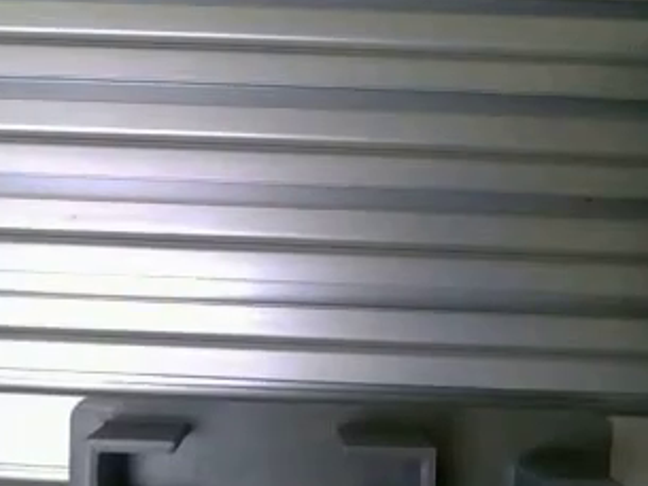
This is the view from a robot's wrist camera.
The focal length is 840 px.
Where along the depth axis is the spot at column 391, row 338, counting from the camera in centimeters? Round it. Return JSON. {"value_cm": 34}
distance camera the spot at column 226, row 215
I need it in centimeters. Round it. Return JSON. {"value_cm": 34}
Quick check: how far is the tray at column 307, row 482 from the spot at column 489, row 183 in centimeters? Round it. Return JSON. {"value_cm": 14}
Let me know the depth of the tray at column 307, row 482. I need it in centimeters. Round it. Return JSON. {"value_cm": 33}
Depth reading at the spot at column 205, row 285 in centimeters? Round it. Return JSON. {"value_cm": 34}
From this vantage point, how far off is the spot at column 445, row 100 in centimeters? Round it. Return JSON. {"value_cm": 35}
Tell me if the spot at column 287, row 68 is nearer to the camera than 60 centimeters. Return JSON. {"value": true}
